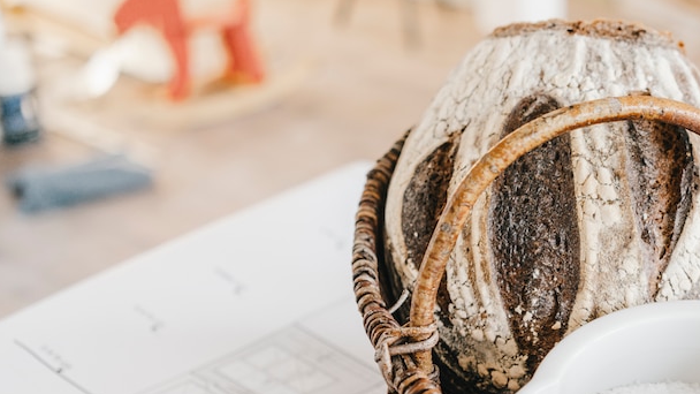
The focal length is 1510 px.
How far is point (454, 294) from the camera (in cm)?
72.6
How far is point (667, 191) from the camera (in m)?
0.751
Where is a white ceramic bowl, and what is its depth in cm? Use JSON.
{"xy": [668, 356], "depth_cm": 71.8}
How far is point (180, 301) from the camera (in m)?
0.946
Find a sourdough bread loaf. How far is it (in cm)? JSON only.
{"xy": [561, 201], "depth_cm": 73.1}
